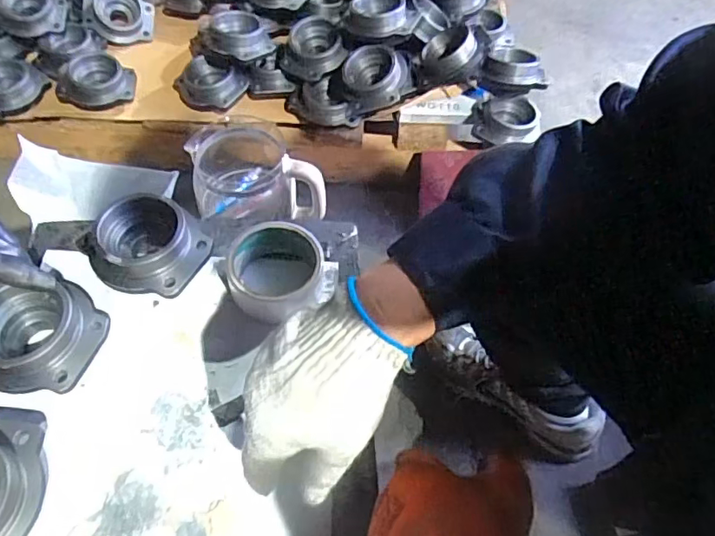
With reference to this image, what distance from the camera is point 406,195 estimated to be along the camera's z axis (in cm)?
98.5

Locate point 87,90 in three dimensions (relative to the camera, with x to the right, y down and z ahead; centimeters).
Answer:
(-44.1, -28.9, 84.4)

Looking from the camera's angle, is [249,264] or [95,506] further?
[249,264]

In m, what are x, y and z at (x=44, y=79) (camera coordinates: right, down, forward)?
(-0.535, -0.323, 0.880)

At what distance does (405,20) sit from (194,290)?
1.807 ft

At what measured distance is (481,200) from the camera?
31.3cm

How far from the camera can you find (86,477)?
42.1 cm

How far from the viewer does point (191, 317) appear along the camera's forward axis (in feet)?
1.634

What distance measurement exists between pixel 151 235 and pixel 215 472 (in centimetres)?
23.7

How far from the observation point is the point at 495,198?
31.2 cm

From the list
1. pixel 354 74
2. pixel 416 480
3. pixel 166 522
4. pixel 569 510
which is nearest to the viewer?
pixel 416 480

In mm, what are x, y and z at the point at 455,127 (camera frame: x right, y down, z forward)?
(164, -236, 912)

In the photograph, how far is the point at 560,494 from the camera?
0.713 metres

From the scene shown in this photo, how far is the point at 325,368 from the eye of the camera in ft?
0.916

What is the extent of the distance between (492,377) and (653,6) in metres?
1.198

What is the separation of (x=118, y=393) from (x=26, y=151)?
0.563 metres

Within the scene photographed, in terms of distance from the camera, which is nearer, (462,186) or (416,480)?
(416,480)

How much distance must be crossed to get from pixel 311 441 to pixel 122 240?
32.1cm

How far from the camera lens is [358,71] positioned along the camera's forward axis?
32.85 inches

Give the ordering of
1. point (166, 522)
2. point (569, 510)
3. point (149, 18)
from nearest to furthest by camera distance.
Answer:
point (166, 522), point (569, 510), point (149, 18)

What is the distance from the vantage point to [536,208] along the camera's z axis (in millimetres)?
299

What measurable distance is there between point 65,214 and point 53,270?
1.380 feet
